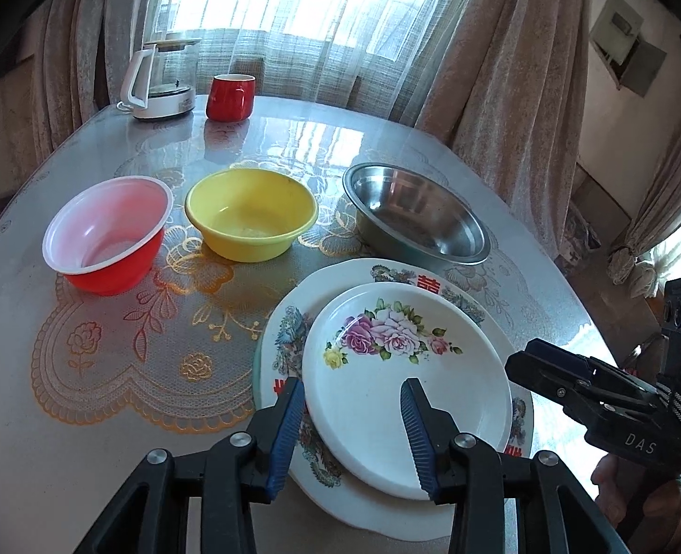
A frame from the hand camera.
Q: Is distance camera to the point at (566, 402) smaller than 200mm?
A: Yes
Q: Give the depth of the point at (397, 334) relative to the camera. A rough figure will do.
A: Around 210mm
Q: Does the point at (140, 332) sit beyond the 70mm mark from the camera?
A: Yes
Q: Estimate the distance between the camera and the point at (430, 445). A rough figure will do.
A: Around 71mm
Q: Please estimate how far the point at (430, 445) lies from the point at (237, 293). A rough figure will do.
A: Around 184mm
Q: The point at (181, 198) — depth? A rough figure will do.
A: Around 275mm
Q: Estimate the camera's range to the point at (237, 293). A rough figure will do.
A: Around 216mm
